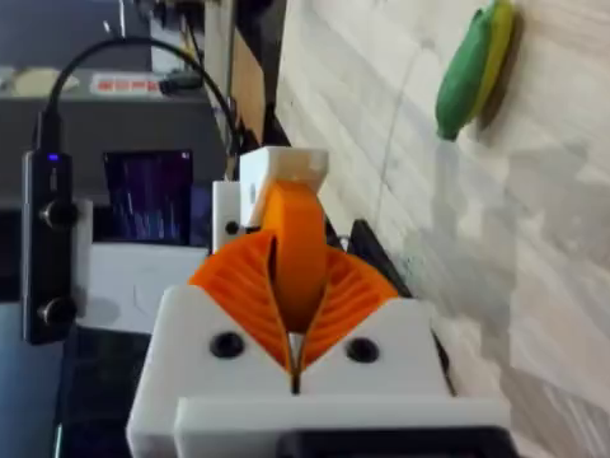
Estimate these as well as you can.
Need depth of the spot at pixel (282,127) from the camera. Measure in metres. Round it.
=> 0.87 m
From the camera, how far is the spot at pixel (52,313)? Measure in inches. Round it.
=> 11 in
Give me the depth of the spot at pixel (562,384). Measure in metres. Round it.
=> 0.28 m
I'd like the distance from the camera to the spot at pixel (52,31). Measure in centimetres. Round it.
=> 463 cm
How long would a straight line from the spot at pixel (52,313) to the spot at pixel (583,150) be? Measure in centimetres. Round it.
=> 32 cm
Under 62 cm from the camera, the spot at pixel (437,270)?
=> yes
